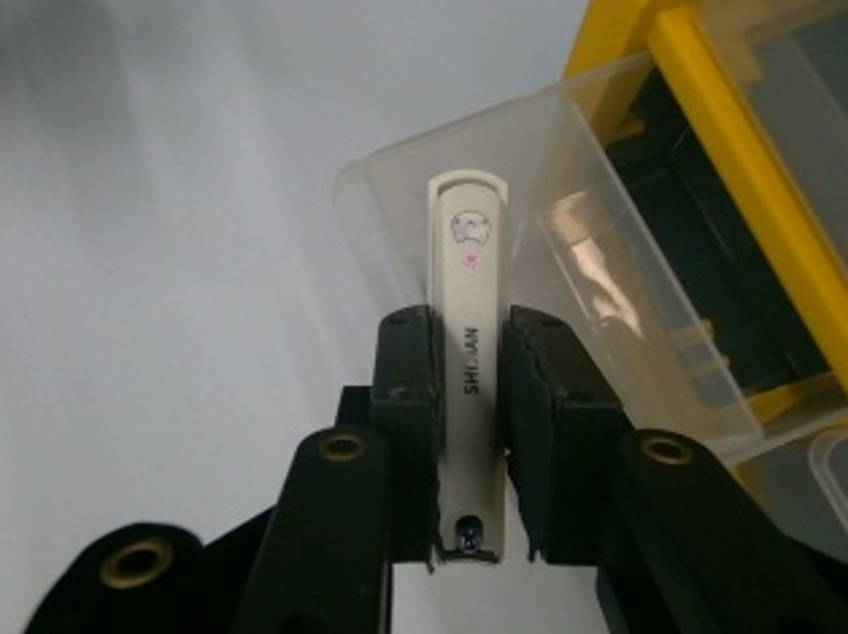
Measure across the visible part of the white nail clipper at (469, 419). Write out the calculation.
True size ≈ 6.0 cm
Endpoints: (469, 171), (469, 557)
Size in the image = 557 - 171 = 386 px
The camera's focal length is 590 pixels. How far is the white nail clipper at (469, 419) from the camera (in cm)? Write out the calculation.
Distance = focal length · true size / size in the image = 590 · 6.0 / 386 = 9.2 cm
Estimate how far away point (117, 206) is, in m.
0.279
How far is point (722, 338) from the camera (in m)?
0.235
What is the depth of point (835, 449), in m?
0.151
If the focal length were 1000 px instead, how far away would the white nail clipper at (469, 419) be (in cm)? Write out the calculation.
Distance = focal length · true size / size in the image = 1000 · 6.0 / 386 = 15.5 cm
